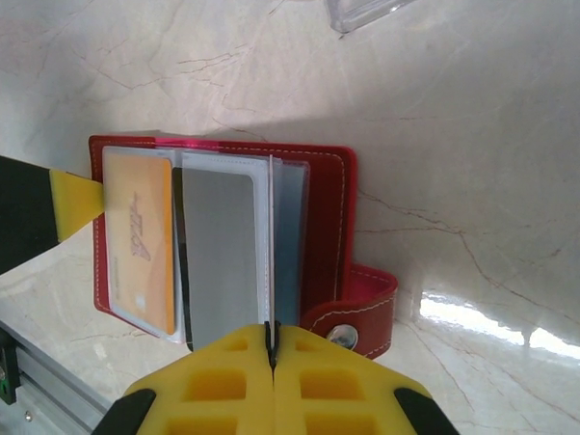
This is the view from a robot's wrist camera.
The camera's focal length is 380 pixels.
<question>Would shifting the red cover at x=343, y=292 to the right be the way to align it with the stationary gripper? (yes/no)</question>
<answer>No.</answer>
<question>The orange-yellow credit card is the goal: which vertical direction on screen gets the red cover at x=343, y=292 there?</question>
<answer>up</answer>
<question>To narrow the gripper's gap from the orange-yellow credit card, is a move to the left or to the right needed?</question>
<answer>left</answer>
